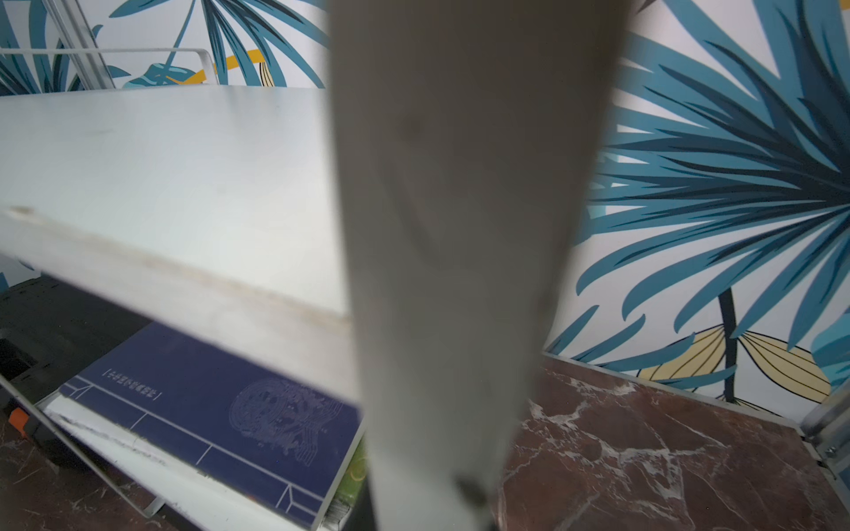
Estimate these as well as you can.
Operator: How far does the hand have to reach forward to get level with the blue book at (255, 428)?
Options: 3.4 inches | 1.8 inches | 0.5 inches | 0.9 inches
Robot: 1.8 inches
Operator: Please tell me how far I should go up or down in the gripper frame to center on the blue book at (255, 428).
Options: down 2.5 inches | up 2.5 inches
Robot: down 2.5 inches
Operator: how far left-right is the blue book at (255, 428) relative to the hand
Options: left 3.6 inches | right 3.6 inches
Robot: left 3.6 inches
